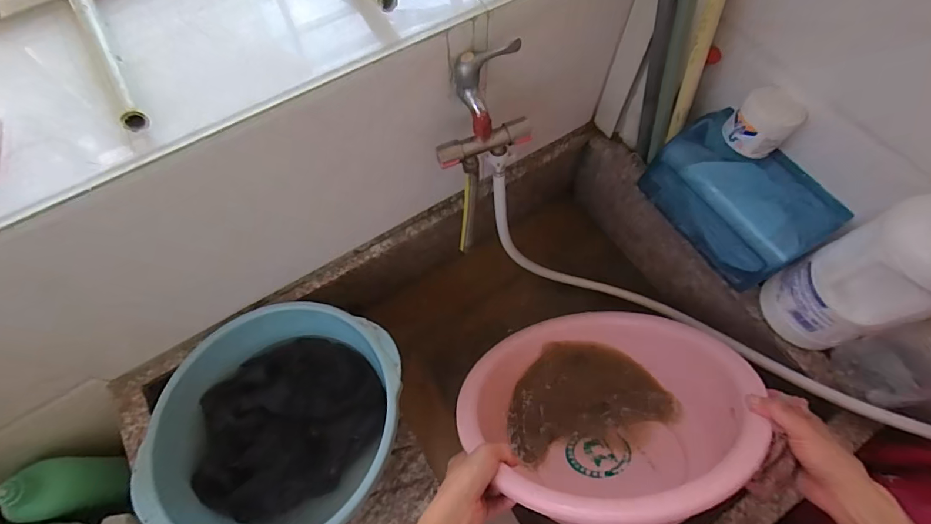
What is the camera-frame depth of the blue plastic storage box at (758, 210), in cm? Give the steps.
Edge pixels: (677, 135), (802, 257)
Physical size across the line of sight ≈ 23.9 cm
Size in pixels = sqrt((802 - 677)^2 + (257 - 135)^2) = 175 px
Focal length ≈ 440 px
Distance = focal length * physical size / size in pixels = 440 * 23.9 / 175 = 60.1 cm
